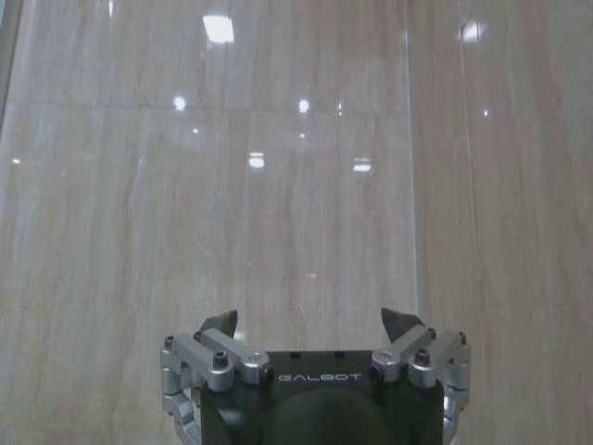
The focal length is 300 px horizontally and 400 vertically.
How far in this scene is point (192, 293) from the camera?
71.1 centimetres

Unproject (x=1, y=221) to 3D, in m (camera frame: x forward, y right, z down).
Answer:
(0.742, -0.739, -0.008)

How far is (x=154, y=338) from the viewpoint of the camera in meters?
0.697

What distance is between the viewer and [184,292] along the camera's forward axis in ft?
2.328

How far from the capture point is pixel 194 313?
0.705 m

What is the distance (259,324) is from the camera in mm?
701

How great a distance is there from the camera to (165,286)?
705mm

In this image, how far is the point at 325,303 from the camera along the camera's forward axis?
69.2 centimetres

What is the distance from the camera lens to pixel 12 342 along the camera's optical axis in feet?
2.251

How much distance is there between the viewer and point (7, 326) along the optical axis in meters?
0.694
